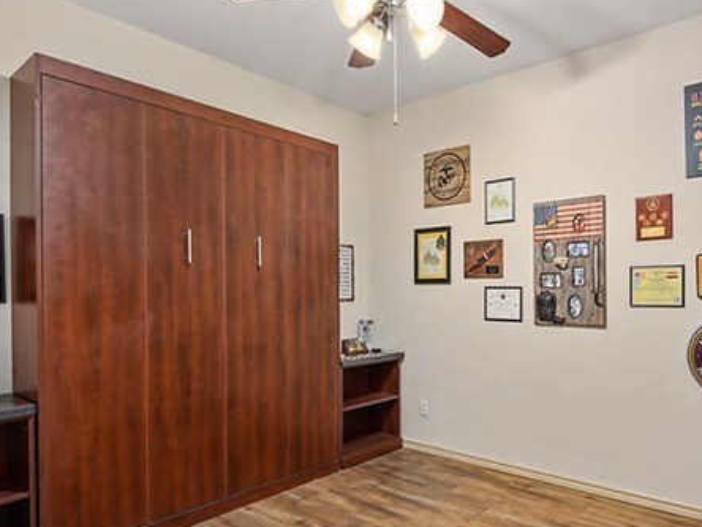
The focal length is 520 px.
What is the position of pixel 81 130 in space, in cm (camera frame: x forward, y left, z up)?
(274, 117, 58)

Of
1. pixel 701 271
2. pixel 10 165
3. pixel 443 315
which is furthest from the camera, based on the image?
pixel 443 315

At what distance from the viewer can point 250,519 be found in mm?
2917

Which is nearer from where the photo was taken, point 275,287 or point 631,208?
point 631,208

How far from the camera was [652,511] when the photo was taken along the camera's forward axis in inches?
99.1

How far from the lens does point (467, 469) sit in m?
3.46

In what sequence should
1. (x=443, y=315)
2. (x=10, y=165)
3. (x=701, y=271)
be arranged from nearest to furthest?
(x=701, y=271)
(x=10, y=165)
(x=443, y=315)

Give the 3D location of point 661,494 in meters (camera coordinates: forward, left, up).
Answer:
(2.52, -1.74, -1.30)

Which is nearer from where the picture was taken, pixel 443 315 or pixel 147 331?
pixel 147 331

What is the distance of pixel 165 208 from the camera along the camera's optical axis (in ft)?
9.73

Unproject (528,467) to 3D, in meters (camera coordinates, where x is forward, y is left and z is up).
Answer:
(3.19, -1.18, -1.36)

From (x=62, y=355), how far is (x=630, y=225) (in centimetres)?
293

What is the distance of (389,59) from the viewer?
3.49m

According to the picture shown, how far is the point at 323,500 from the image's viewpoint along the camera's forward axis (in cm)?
310

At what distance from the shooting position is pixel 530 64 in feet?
10.9

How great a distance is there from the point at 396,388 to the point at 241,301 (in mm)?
1557

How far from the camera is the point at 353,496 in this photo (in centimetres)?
313

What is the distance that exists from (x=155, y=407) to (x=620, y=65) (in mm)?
3170

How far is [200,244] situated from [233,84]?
1.28 m

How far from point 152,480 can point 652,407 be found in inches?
106

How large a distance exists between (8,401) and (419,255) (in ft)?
8.37

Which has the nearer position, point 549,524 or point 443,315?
point 549,524

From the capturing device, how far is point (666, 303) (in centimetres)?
258
